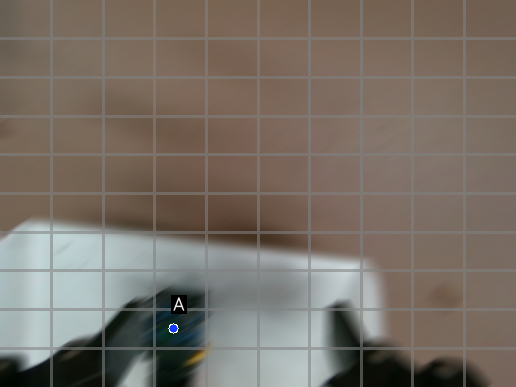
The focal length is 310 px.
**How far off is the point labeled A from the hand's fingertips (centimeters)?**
7.6

